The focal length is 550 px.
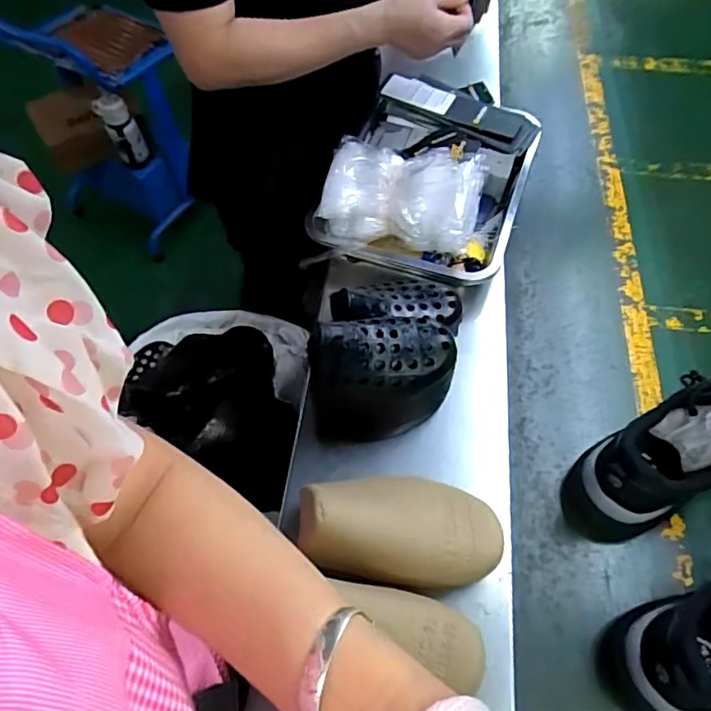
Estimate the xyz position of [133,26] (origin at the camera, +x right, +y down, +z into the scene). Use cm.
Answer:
(-59.8, -88.8, 148.6)

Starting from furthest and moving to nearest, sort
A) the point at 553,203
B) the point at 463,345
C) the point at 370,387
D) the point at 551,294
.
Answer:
the point at 553,203 > the point at 551,294 > the point at 463,345 > the point at 370,387

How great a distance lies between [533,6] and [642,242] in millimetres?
608

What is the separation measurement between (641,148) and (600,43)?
1.087 ft

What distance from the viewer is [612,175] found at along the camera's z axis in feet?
2.750

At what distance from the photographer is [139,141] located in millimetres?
1497

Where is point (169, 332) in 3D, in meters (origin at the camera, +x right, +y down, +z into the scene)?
(-0.330, -0.041, 0.985)

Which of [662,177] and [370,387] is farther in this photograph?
[662,177]

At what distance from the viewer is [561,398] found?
0.658 meters

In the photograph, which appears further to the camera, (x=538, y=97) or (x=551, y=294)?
(x=538, y=97)

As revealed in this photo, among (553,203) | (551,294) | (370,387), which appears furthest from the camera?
(553,203)

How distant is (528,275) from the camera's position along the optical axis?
74.4 cm

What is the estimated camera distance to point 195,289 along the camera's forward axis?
64.77 inches

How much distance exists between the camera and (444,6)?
0.625 meters

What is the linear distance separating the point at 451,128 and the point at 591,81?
0.335m

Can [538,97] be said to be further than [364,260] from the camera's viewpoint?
Yes

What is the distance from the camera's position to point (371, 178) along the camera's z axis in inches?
27.03

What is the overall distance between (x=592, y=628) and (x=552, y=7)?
1.120 metres

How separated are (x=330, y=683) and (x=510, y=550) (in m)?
0.342

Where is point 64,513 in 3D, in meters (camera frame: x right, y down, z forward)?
(-0.116, 0.063, 0.223)

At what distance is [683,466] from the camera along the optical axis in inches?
21.79

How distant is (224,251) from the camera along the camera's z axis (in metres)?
1.563

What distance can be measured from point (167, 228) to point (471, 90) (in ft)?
3.272
